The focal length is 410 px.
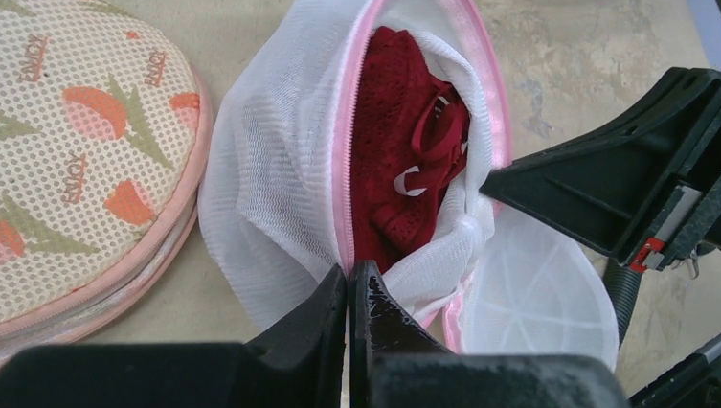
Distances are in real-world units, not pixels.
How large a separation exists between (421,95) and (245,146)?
0.287 ft

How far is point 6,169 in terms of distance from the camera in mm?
176

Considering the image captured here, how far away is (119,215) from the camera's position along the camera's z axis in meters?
0.190

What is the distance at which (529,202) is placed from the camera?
0.753 feet

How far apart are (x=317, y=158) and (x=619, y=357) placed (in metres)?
0.350

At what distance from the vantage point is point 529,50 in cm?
37.1

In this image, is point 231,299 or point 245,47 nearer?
point 231,299

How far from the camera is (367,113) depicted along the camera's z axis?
0.187 metres

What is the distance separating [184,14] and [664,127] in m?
0.270

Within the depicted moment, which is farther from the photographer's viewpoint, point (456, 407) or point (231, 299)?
point (231, 299)

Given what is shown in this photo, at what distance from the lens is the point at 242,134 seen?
15.9 cm

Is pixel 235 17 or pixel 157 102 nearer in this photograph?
pixel 157 102

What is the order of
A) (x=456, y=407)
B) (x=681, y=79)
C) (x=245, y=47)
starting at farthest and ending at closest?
(x=245, y=47)
(x=681, y=79)
(x=456, y=407)

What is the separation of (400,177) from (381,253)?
0.125 feet

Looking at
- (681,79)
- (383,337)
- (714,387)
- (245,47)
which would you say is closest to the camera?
(383,337)

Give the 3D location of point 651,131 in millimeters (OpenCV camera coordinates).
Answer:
(141, -35, 191)

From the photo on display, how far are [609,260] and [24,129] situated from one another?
0.415m

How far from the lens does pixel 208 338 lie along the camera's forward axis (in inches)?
8.74

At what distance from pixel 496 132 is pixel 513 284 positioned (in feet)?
0.421

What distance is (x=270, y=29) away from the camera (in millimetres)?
270

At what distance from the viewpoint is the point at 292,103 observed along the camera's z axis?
144 mm

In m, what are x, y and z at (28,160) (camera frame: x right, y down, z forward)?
(-0.142, -0.019, 0.180)

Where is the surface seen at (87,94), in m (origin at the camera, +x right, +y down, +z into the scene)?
(-0.124, -0.050, 0.190)
